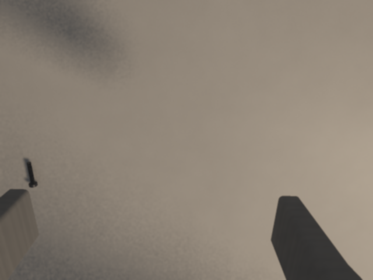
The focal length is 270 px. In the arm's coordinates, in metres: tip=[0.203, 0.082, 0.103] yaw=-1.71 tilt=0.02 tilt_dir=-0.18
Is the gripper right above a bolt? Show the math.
Bolt: at (31, 175)
Spot straight below the gripper: (169, 130)
Error right in the picture ≈ -0.096 m
Error up in the picture ≈ -0.035 m
Picture right, in the arm's axes = (cos(yaw), sin(yaw)) = (cos(-1.71), sin(-1.71)) = (-0.139, -0.990)
Picture up, in the arm's axes = (-sin(yaw), cos(yaw)) = (0.990, -0.139)
Move = error right × picture right + error up × picture up = -0.096 × (-0.139, -0.990) + (-0.035) × (0.990, -0.139) = (-0.021, 0.100) m
Goal = tip + move = (0.203, 0.082) + (-0.021, 0.100) = (0.182, 0.182) m
Distance to move = √((-0.021)² + 0.100²) = 0.102 m
Lined up (within 0.02 m)? 0.102 ≥ 0.02, so no
